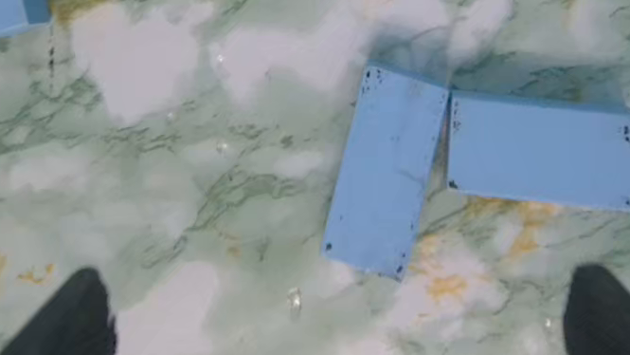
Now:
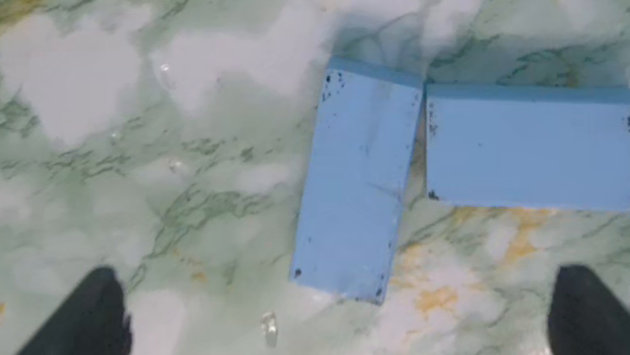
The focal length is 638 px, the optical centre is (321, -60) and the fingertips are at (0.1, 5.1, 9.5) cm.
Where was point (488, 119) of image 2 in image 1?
[504, 122]
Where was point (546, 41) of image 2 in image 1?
[555, 60]
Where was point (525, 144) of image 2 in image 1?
[535, 145]
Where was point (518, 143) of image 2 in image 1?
[529, 144]
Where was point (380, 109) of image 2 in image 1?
[411, 104]
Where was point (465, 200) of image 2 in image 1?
[481, 192]
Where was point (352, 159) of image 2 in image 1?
[384, 148]
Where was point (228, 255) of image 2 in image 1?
[262, 233]
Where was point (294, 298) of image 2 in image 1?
[318, 277]
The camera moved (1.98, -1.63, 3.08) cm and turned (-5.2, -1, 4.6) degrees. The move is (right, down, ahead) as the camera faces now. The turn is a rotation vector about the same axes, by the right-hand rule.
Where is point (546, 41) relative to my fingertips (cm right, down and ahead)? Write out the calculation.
Same point in image 1: (555, 60)
Lens distortion: small
Without the rotation = (555, 60) rotated by (5.2, 1, -4.6) degrees = (571, -18)
Shift in y = -18 - 41 = -59 px
Pixels from centre = -18 - (-60) = 42 px
Depth = (focal length · move down - pixels from centre · move ahead) / shift = (638 · (-1.63) - 42 · 3.08) / (-59) = (-1039.94 - 129.36) / (-59) = -1169.3 / (-59) = 19.8 cm
Right of the camera ≈ 7.0 cm
Down from the camera ≈ 2.9 cm
From the fingertips = (right, down, depth) - fingertips = (7.0, 2.9, 19.8) - (0.1, 5.1, 9.5) = (6.9, -2.2, 10.3) cm
Between the fingers? no
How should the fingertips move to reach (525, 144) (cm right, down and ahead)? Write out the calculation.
Same point in image 1: (535, 145)
Lens distortion: small
Without the rotation = (535, 145) rotated by (5.2, 1, -4.6) degrees = (556, 66)
Shift in y = 66 - 144 = -78 px
Pixels from centre = 66 - (-60) = 126 px
Depth = (focal length · move down - pixels from centre · move ahead) / shift = (638 · (-1.63) - 126 · 3.08) / (-78) = (-1039.94 - 388.08) / (-78) = -1428.02 / (-78) = 18.3 cm
Right of the camera ≈ 5.8 cm
Down from the camera ≈ 5.5 cm
From the fingertips = (right, down, depth) - fingertips = (5.8, 5.5, 18.3) - (0.1, 5.1, 9.5) = (5.7, 0.4, 8.8) cm
Between the fingers? no
